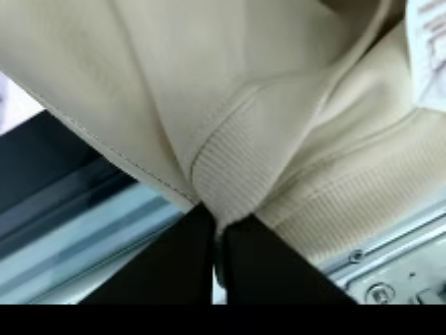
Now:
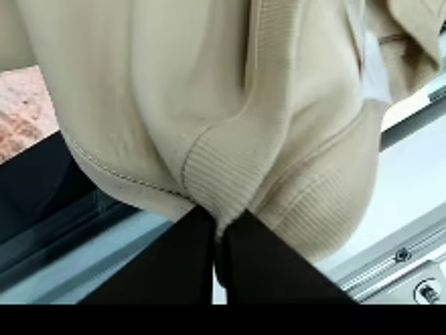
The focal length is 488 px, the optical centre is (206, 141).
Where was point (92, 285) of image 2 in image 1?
[137, 228]
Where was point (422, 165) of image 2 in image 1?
out of view
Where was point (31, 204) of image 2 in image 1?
[75, 148]
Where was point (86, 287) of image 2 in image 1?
[131, 230]
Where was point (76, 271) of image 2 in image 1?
[121, 214]
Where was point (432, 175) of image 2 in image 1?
out of view
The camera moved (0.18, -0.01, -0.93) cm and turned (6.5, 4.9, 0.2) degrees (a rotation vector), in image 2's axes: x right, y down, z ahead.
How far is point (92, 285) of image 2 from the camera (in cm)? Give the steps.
Match in image 1: (137, 228)
Lens distortion: small
Corrected for the turn = (137, 228) rotated by (-6.5, -4.9, -0.2) degrees = (92, 289)
Shift in y = 289 − 285 = 4 px, too small to triangulate
Estimated depth ≈ 28.7 cm
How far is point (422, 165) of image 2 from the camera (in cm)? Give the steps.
Match in image 1: out of view, so can't triangulate
Estimated depth ≈ 29.0 cm
